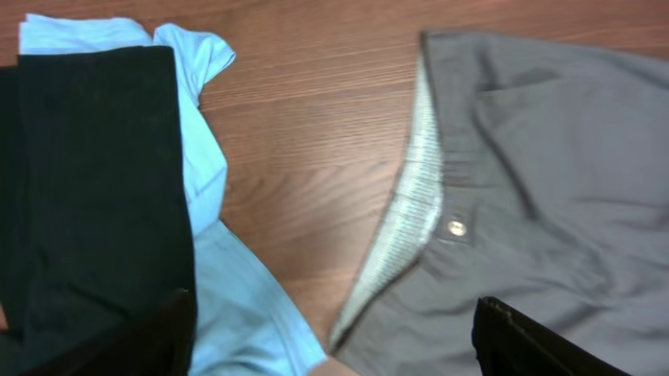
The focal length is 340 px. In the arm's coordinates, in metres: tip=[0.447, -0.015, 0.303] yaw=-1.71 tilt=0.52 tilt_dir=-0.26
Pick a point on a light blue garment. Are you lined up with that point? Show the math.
Light blue garment: pixel (256, 339)
Going straight down, the gripper lands at: (317, 232)
Offset right in the picture ≈ -0.069 m
Offset up in the picture ≈ -0.123 m
Picture right, in the arm's axes = (cos(yaw), sin(yaw)) = (cos(-1.71), sin(-1.71)) = (-0.139, -0.990)
Picture up, in the arm's axes = (-sin(yaw), cos(yaw)) = (0.990, -0.139)
Move = offset right × picture right + offset up × picture up = -0.069 × (-0.139, -0.990) + (-0.123) × (0.990, -0.139) = (-0.112, 0.085) m
New position = tip + move = (0.447, -0.015) + (-0.112, 0.085) = (0.335, 0.070) m
Distance to move = √((-0.112)² + 0.085²) = 0.141 m
Lined up (within 0.02 m)? 0.141 ≥ 0.02, so no
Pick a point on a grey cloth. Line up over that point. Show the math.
Grey cloth: pixel (549, 240)
Going straight down, the gripper lands at: (317, 232)
Offset right in the picture ≈ 0.286 m
Offset up in the picture ≈ -0.010 m
Picture right, in the arm's axes = (cos(yaw), sin(yaw)) = (cos(-1.71), sin(-1.71)) = (-0.139, -0.990)
Picture up, in the arm's axes = (-sin(yaw), cos(yaw)) = (0.990, -0.139)
Move = offset right × picture right + offset up × picture up = 0.286 × (-0.139, -0.990) + (-0.010) × (0.990, -0.139) = (-0.050, -0.282) m
New position = tip + move = (0.447, -0.015) + (-0.050, -0.282) = (0.397, -0.297) m
Distance to move = √((-0.050)² + (-0.282)²) = 0.286 m
Lined up already (within 0.02 m)? 0.286 ≥ 0.02, so no
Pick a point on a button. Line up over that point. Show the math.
Button: pixel (456, 226)
Going straight down, the gripper lands at: (317, 232)
Offset right in the picture ≈ 0.168 m
Offset up in the picture ≈ 0.007 m
Picture right, in the arm's axes = (cos(yaw), sin(yaw)) = (cos(-1.71), sin(-1.71)) = (-0.139, -0.990)
Picture up, in the arm's axes = (-sin(yaw), cos(yaw)) = (0.990, -0.139)
Move = offset right × picture right + offset up × picture up = 0.168 × (-0.139, -0.990) + 0.007 × (0.990, -0.139) = (-0.016, -0.167) m
New position = tip + move = (0.447, -0.015) + (-0.016, -0.167) = (0.431, -0.182) m
Distance to move = √((-0.016)² + (-0.167)²) = 0.168 m
Lined up already (within 0.02 m)? 0.168 ≥ 0.02, so no
